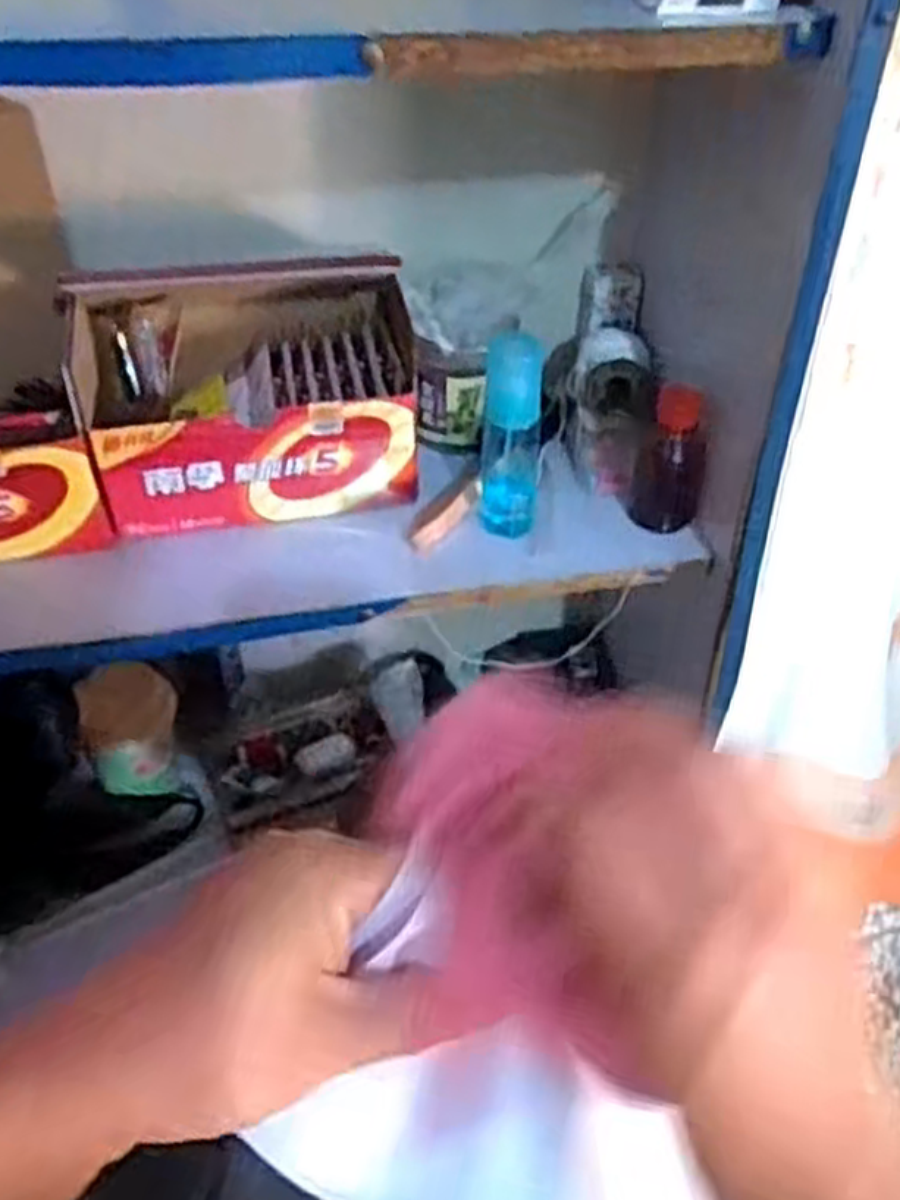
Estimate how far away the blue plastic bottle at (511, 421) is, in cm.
68.1
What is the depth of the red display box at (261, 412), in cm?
70.0
